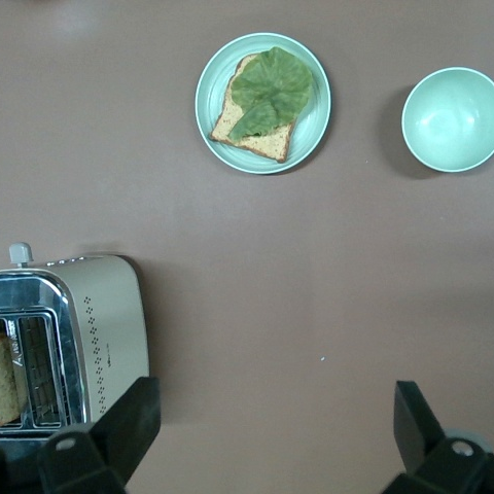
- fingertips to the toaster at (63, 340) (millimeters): 417
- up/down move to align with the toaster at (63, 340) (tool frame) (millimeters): down 71
